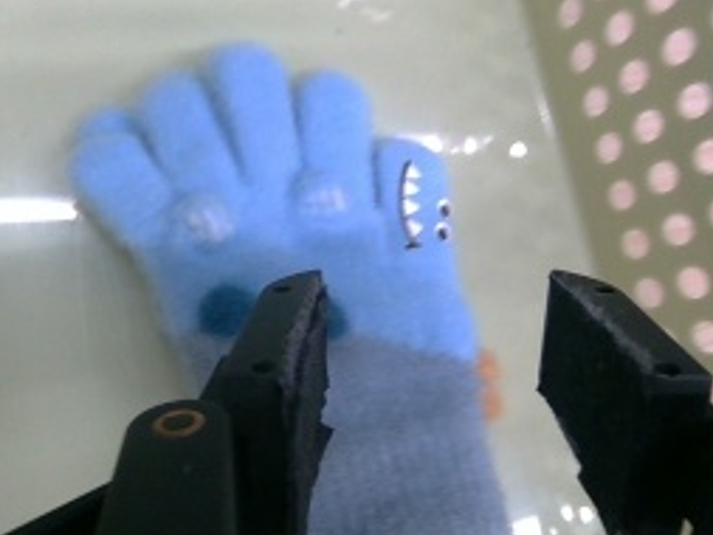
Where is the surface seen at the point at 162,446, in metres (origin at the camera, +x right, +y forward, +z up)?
(-0.020, 0.064, -0.019)

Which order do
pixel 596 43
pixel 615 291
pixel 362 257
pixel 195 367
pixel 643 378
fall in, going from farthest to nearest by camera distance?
pixel 596 43 → pixel 362 257 → pixel 195 367 → pixel 615 291 → pixel 643 378

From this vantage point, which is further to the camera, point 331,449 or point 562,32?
point 562,32

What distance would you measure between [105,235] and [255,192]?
42 mm

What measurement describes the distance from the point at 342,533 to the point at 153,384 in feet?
0.20

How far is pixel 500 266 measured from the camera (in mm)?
188

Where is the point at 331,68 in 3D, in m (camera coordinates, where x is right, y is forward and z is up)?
(-0.007, 0.185, 0.059)

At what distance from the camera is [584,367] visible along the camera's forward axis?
0.284 ft

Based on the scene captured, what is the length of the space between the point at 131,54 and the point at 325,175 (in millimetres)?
65

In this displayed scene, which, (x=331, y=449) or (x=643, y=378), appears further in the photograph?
(x=331, y=449)

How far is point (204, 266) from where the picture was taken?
5.37 inches

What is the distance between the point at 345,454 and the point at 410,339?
0.03 meters

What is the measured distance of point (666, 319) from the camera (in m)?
0.17

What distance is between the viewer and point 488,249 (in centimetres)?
18.8

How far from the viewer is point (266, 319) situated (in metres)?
0.09

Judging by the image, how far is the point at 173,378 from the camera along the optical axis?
0.510ft

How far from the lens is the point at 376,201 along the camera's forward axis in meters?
0.16

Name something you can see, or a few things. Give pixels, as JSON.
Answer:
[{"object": "blue glove", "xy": [339, 311]}]
